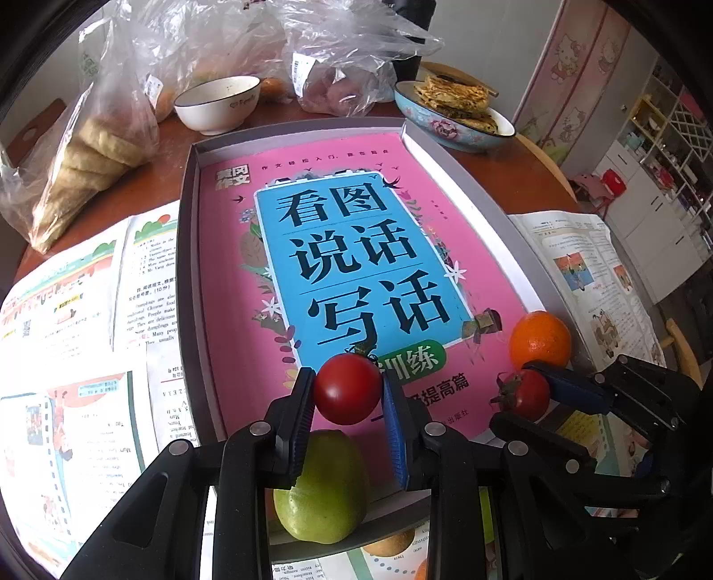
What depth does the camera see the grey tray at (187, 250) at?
14.8 cm
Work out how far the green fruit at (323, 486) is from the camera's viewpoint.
8.3 cm
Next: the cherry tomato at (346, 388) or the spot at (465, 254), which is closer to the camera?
the cherry tomato at (346, 388)
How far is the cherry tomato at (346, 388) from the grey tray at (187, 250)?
12.8 cm
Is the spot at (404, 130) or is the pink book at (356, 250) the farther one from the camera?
the spot at (404, 130)
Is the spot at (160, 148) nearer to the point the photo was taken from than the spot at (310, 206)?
no
